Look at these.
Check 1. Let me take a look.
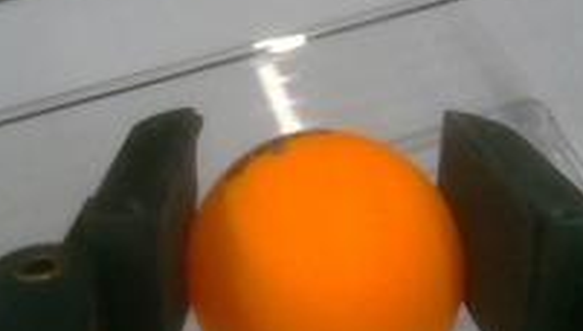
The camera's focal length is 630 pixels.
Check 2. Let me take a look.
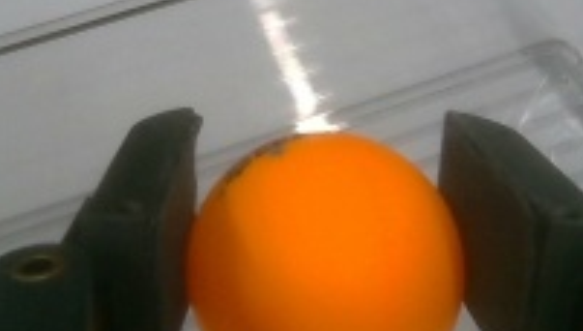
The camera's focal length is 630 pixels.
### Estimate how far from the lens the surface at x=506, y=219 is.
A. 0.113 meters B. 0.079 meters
B

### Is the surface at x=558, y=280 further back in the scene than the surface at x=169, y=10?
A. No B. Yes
A

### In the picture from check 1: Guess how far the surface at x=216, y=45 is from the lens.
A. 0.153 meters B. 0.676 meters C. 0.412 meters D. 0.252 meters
D

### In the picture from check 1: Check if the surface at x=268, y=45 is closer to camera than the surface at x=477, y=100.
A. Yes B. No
A

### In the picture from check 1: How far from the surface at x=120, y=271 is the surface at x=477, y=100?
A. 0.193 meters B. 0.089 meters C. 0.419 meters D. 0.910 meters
A

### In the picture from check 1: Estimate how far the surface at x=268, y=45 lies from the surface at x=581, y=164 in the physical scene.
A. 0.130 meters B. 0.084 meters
A

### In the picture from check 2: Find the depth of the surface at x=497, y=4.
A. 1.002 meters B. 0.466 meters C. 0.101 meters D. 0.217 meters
D

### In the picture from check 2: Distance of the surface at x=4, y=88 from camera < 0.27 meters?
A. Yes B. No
A

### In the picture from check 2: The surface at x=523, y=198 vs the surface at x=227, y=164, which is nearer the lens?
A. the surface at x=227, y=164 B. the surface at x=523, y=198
B

